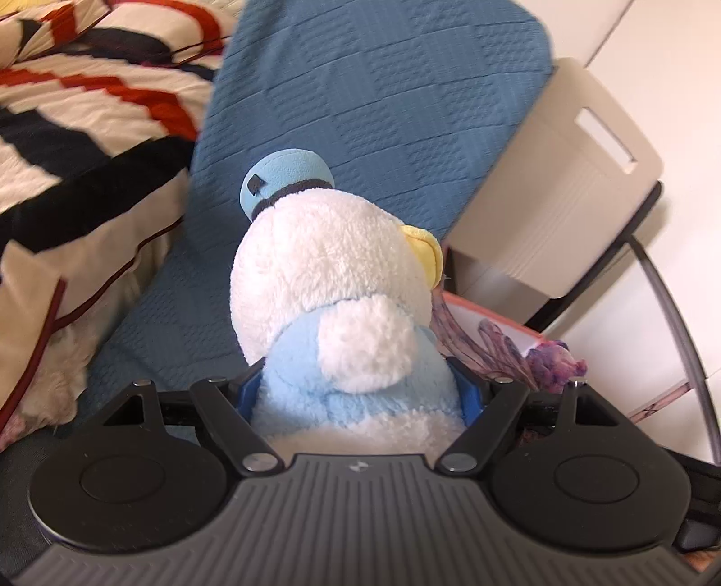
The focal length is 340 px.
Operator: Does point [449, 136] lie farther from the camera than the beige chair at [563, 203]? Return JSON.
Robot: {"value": false}
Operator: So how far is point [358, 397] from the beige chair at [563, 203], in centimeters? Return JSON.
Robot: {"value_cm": 48.9}
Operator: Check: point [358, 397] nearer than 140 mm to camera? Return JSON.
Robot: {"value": true}
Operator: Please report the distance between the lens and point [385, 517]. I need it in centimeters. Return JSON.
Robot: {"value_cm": 4.6}
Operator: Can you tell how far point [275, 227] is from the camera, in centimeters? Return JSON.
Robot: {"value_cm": 12.6}
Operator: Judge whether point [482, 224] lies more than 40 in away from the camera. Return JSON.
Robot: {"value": false}
